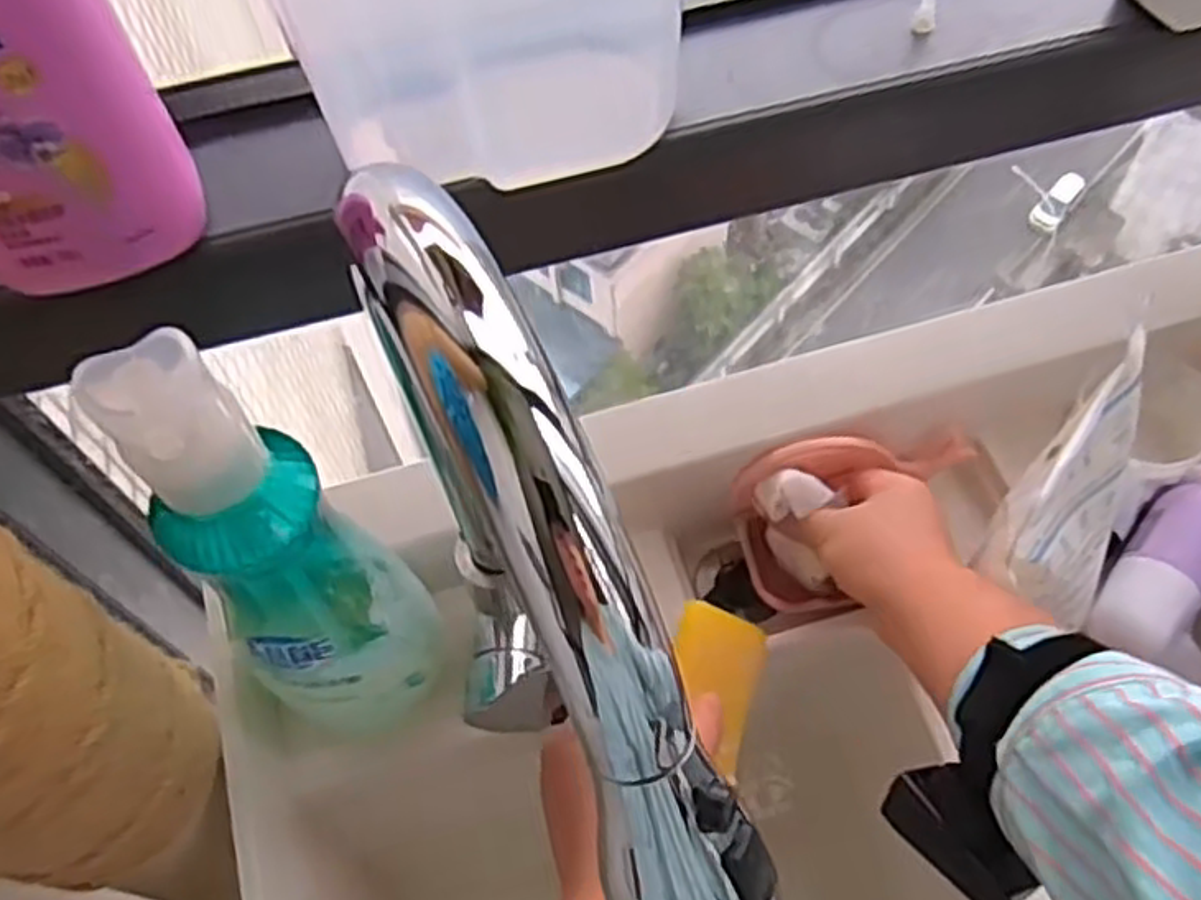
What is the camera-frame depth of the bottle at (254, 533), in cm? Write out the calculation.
Edge pixels: (94, 357), (409, 716)
True span parallel to the image plane ≈ 21.2 cm
Span in the image = √((409 − 94)² + (716 − 357)²) = 478 px
Focal length ≈ 1000 px
Distance from the camera = focal length × true span / span in the image = 1000 × 21.2 / 478 = 44.4 cm
